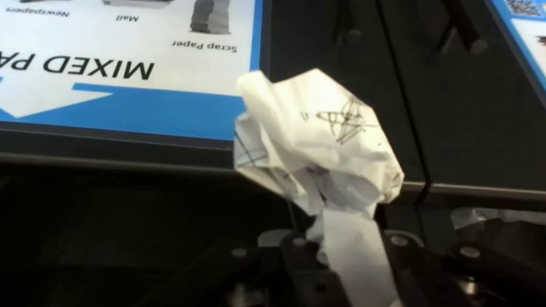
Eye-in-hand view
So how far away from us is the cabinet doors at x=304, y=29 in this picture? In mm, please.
325 mm
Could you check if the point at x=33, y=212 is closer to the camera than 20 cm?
No
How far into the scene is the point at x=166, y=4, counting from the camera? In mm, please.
327 mm
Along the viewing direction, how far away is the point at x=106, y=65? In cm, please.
27.4 cm
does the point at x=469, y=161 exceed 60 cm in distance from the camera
No
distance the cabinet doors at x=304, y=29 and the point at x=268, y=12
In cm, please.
3.3 cm
